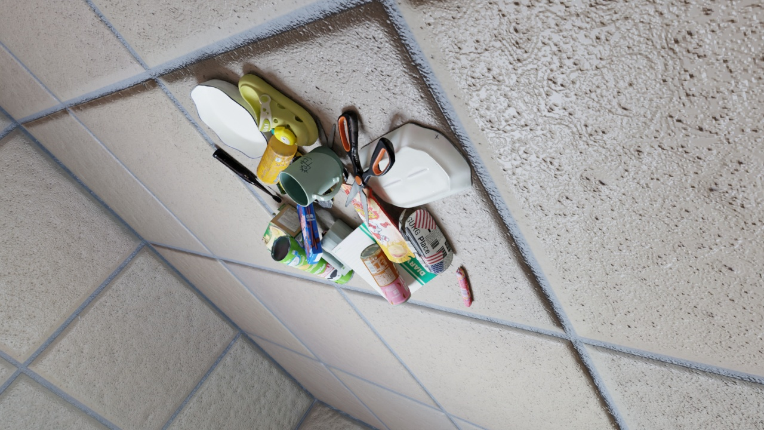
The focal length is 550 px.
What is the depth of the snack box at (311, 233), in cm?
132.6
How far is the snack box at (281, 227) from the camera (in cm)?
145.0
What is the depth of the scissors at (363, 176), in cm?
100.4
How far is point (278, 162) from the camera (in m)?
1.13
